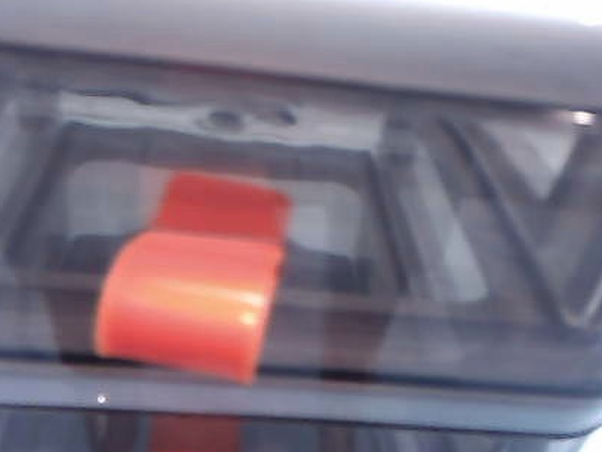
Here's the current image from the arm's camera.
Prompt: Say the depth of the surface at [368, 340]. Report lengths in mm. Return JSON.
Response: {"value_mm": 96}

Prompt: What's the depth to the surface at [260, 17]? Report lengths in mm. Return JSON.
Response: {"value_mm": 71}

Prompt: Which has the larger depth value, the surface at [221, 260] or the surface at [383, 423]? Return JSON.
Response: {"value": "surface at [383, 423]"}

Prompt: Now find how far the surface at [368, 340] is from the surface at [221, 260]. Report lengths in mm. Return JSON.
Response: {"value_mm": 33}

